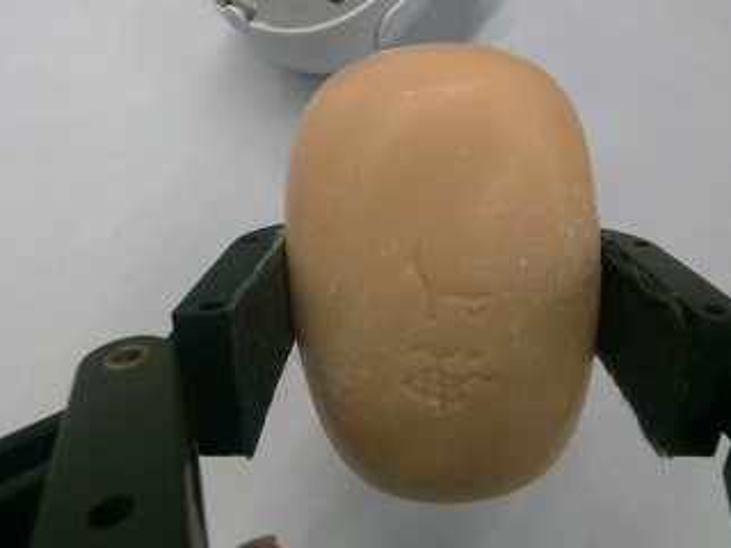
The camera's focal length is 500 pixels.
the point at [633, 389] depth estimate (cm):
8
camera range to the point at [492, 110] (cm):
8
the point at [567, 190] depth (cm):
8
the point at [311, 163] camera distance (cm):
9
depth to the point at [501, 144] (cm):
8
farther from viewpoint the point at [601, 243] vs the point at [526, 51]:
point at [526, 51]
distance between the point at [311, 163] and the point at [501, 144] (cm):
3
direct distance the point at [633, 389]–the point at [492, 110] (cm):
6
